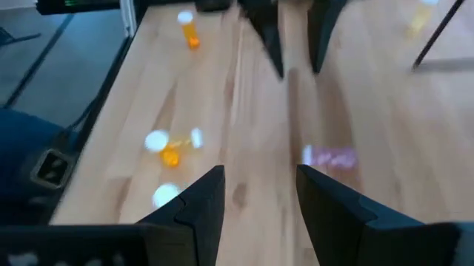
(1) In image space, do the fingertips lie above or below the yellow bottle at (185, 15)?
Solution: below
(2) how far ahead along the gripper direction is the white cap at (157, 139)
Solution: 6.9 in
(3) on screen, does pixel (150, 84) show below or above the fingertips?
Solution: above
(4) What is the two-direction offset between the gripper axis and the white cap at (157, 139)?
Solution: 4.5 in left and 2.1 in down
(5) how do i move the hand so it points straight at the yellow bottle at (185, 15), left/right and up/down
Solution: 4.4 in left and 4.0 in up
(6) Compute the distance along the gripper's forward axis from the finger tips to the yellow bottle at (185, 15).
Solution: 14.8 in
